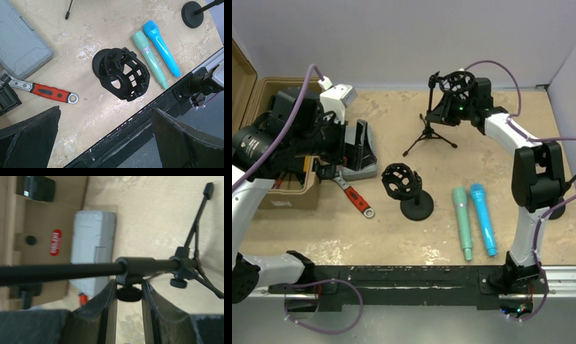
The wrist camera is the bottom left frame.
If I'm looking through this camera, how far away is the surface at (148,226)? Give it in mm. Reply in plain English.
The surface at (148,226) sits 299 mm from the camera.
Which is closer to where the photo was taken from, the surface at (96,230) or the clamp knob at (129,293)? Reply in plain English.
Between the surface at (96,230) and the clamp knob at (129,293), the one closer to the camera is the clamp knob at (129,293).
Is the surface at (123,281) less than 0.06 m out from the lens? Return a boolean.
False
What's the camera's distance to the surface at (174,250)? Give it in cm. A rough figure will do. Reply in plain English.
The distance from the camera to the surface at (174,250) is 26 cm.
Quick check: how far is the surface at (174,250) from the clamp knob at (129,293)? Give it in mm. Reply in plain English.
The Euclidean distance from the surface at (174,250) to the clamp knob at (129,293) measures 165 mm.
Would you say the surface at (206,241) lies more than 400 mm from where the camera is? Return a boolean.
False
